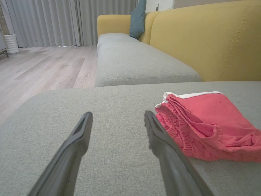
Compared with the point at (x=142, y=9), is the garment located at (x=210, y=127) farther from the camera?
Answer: No
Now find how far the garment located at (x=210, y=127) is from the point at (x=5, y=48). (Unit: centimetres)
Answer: They're about 327.8 centimetres apart.
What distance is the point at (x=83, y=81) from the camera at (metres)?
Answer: Approximately 1.405 metres.
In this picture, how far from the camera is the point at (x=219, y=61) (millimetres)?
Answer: About 690 millimetres from the camera.
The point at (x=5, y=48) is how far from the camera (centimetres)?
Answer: Around 219.2 centimetres.
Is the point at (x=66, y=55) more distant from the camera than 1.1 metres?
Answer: Yes
